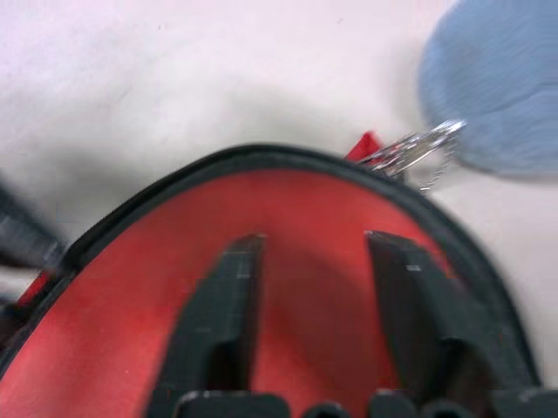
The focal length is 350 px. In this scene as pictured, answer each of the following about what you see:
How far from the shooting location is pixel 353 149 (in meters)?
0.165

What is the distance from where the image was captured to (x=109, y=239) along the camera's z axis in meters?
0.131

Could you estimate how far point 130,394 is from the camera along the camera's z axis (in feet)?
0.324

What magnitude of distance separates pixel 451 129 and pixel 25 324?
0.617 ft

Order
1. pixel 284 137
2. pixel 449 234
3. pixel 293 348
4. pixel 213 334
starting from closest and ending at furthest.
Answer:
pixel 213 334 < pixel 293 348 < pixel 449 234 < pixel 284 137

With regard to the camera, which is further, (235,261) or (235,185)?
(235,185)

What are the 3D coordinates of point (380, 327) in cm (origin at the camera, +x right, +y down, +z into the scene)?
(2.5, 2.8, 8.1)

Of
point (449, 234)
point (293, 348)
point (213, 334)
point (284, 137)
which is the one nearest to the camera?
point (213, 334)

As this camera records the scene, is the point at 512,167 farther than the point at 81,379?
Yes

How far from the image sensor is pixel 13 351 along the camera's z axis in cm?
11.6

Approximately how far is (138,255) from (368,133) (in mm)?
118

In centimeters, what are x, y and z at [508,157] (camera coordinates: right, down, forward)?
(9.7, -2.1, 14.3)

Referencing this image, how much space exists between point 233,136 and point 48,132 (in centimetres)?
13.0

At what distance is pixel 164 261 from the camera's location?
0.117 m

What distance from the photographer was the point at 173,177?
0.148 metres

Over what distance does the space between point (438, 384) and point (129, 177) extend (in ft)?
0.571

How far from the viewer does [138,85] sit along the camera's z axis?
0.776 feet

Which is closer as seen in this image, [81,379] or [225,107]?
[81,379]

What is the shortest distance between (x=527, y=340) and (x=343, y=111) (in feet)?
0.434

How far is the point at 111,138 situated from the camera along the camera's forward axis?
0.211m

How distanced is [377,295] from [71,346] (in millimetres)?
98

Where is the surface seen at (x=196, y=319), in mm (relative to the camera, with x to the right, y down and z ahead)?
(-14, 21, 64)

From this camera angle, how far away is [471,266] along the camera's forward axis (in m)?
0.107
